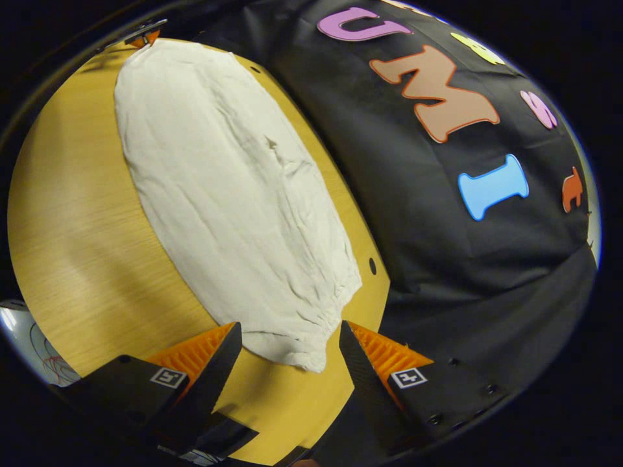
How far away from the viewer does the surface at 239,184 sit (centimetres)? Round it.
Approximately 23 cm.

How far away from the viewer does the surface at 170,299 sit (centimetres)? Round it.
Approximately 12 cm.

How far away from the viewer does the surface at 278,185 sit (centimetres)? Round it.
Approximately 28 cm.

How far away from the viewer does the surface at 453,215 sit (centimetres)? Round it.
Approximately 54 cm.

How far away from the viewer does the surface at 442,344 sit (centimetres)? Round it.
Approximately 58 cm.

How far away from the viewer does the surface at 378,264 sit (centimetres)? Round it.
Approximately 67 cm.

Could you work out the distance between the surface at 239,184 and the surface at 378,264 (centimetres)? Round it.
Approximately 57 cm.

